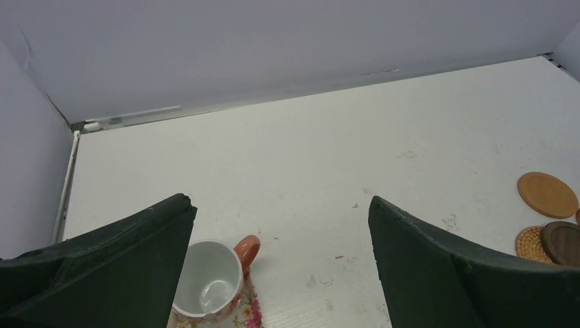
1. distance left right from fingers to the salmon-pink cup, in cm? Digits only. Positive means left.
8.5
2. How distant is the floral-patterned tray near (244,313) from the gripper fingertips, in cm? Digits only.
29.6
3. how much further forward from the fingertips to the salmon-pink cup
Give it in cm. Digits only.
5.6
